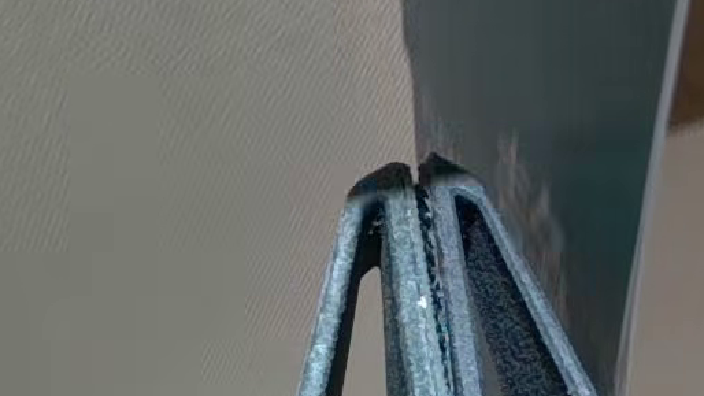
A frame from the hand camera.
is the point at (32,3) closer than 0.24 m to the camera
yes
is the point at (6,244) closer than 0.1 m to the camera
no
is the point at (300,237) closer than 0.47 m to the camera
yes
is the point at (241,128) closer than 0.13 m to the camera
no
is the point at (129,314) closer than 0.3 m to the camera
yes
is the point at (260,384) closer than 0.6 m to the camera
yes
